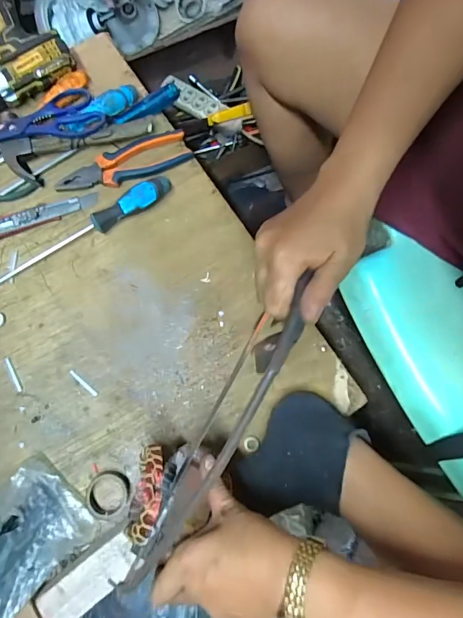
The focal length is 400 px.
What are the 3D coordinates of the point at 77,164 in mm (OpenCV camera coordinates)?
(-214, -200, 511)

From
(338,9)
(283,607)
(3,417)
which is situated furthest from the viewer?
(3,417)

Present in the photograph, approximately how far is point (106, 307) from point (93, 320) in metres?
0.023

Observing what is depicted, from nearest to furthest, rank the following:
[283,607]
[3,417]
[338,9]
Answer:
[283,607] < [338,9] < [3,417]

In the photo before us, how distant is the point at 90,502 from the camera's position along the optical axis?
45.7cm

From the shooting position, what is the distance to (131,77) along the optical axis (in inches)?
21.72

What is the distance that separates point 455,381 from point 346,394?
116 mm

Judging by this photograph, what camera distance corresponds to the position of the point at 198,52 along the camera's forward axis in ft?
2.513

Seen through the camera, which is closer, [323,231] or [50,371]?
[323,231]

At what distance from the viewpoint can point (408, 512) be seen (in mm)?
371

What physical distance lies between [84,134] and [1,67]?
0.136 meters

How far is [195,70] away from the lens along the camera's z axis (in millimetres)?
789

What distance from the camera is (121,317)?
1.646ft

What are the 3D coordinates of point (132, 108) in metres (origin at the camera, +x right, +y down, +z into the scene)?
(-0.139, -0.280, 0.519)

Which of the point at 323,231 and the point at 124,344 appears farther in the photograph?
the point at 124,344

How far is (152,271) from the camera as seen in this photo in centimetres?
51.5

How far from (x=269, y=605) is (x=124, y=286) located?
0.349 m

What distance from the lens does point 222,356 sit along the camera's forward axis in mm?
514

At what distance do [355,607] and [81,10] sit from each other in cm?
83.5

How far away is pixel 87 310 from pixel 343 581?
1.215ft

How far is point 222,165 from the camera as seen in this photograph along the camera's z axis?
0.810 m

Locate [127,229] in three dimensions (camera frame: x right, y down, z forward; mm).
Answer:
(-141, -108, 512)
